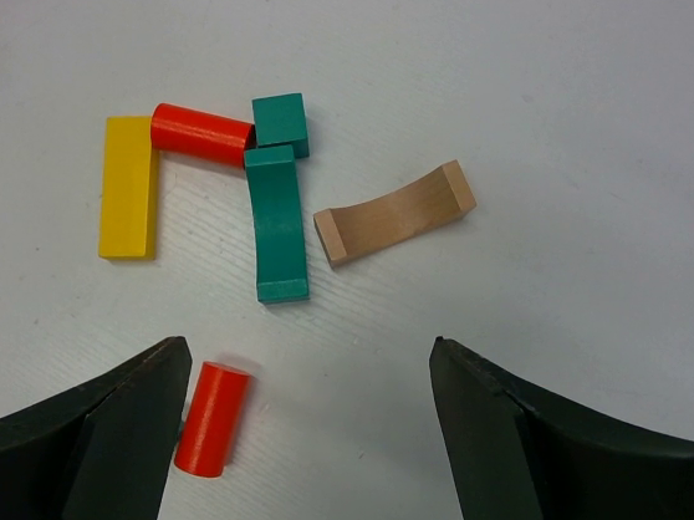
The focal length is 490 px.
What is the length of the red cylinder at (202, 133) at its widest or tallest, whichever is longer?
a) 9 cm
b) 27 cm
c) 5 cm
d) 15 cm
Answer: c)
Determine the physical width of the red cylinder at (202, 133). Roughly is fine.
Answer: 2 cm
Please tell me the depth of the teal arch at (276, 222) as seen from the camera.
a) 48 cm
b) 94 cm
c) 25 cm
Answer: c)
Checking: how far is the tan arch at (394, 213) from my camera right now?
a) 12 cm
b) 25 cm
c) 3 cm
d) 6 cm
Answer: b)
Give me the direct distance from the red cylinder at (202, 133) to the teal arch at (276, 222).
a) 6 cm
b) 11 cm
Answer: a)
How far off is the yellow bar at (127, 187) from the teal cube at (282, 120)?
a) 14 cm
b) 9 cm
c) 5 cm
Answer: b)
